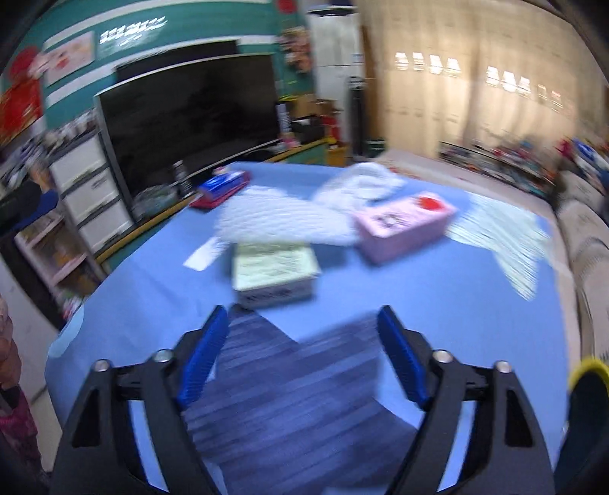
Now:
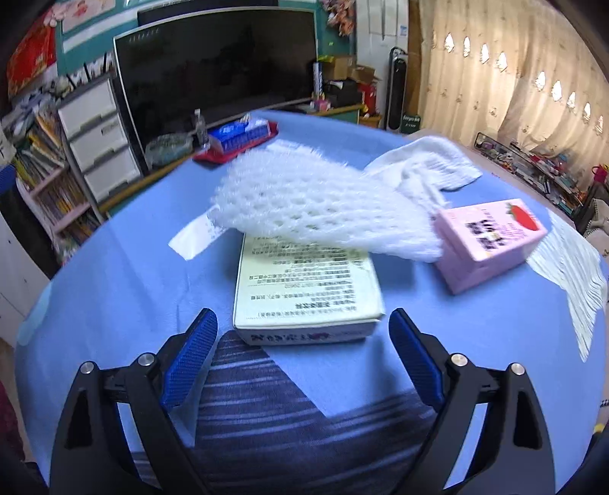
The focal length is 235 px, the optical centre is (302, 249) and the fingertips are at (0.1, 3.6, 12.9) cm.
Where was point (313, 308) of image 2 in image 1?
[278, 275]
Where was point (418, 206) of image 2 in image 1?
[343, 214]
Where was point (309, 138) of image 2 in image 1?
[275, 181]
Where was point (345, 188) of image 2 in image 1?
[291, 210]
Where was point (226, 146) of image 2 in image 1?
[214, 193]
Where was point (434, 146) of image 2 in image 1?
[366, 170]
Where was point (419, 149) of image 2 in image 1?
[354, 175]
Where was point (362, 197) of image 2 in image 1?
[302, 214]
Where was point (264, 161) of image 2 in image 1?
[243, 202]
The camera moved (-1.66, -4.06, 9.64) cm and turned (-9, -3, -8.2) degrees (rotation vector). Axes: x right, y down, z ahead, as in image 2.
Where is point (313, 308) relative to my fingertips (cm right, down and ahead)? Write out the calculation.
Same point in image 1: (278, 275)
Lens distortion: small
With the camera's turn undone = (278, 275) rotated by (9, 3, 8.2) degrees = (290, 235)
Disparity in y = 235 - 308 = -73 px
Pixels from centre = 235 - 249 = -14 px
Depth = (focal length * move down - pixels from centre * move ahead) / disparity = (235 * (-4.06) - (-14) * 9.64) / (-73) = (-954.1 - (-134.96)) / (-73) = -819.14 / (-73) = 11.2 cm
Right of the camera = (x - centre x) * depth / focal length = (313 - 302) * 11.2 / 235 = 0.5 cm
Down from the camera = (y - centre y) * depth / focal length = (308 - 249) * 11.2 / 235 = 2.8 cm
Offset = (right, down, depth) - fingertips = (0.5, 2.8, 11.2) - (0.1, 3.6, 12.9) = (0.4, -0.8, -1.7) cm
If I closed now, would that point be between the fingertips? maybe
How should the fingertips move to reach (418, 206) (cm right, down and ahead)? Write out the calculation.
Same point in image 1: (343, 214)
Lens distortion: too large to triangulate
Estimated depth ~ 15.3 cm
Right of the camera ~ 8.4 cm
Down from the camera ~ -3.1 cm
Offset = (right, down, depth) - fingertips = (8.4, -3.1, 15.3) - (0.1, 3.6, 12.9) = (8.3, -6.7, 2.4) cm
If I closed now, would that point be between the fingertips? no
